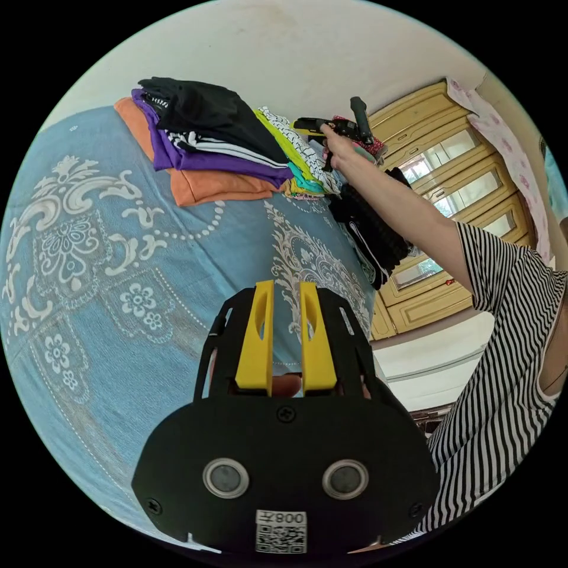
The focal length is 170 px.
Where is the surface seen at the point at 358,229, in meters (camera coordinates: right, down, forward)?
(0.395, -0.316, 0.808)

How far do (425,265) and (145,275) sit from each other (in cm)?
189.5

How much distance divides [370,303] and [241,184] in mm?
701

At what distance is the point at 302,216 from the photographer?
575 mm

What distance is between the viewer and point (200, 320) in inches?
7.94

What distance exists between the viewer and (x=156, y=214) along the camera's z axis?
0.205m

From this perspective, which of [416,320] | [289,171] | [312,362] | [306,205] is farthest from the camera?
[416,320]

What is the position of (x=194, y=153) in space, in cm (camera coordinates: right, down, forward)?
(-14.6, -21.7, 18.9)

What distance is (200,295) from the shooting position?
0.217 m

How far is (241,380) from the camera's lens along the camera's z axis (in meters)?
0.063

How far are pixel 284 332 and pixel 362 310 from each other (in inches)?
17.42

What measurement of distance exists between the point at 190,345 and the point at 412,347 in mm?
2256

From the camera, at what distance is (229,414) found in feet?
0.150

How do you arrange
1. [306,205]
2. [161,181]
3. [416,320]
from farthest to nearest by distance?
[416,320], [306,205], [161,181]

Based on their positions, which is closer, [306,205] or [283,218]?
[283,218]

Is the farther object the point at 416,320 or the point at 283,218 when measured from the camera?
the point at 416,320

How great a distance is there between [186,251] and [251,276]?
0.122m

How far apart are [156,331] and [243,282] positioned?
158 mm

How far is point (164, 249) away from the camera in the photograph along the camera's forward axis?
0.656 ft

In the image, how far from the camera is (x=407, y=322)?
159.3cm

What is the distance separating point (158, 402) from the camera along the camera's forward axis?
122 millimetres

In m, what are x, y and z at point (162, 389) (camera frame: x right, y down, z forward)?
(-0.136, 0.111, 0.133)

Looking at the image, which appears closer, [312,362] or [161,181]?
[312,362]
